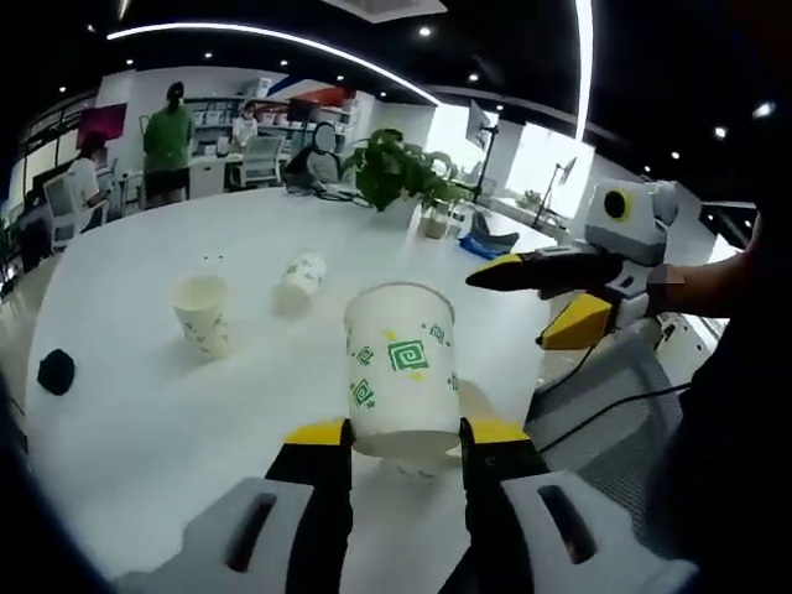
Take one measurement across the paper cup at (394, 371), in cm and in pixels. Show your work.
Actual size ~ 5.2 cm
Endpoints: (348, 374), (454, 368)
Apparent size = sqrt((454 - 348)**2 + (374 - 368)**2) = 106 px
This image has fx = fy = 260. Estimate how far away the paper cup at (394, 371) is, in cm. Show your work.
Depth = focal length * actual size / apparent size = 260 * 5.2 / 106 = 12.8 cm
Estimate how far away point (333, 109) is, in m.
4.828
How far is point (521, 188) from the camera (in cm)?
472.0
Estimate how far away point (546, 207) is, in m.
2.659
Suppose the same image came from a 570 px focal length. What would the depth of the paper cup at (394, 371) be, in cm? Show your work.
Depth = focal length * actual size / apparent size = 570 * 5.2 / 106 = 28.0 cm
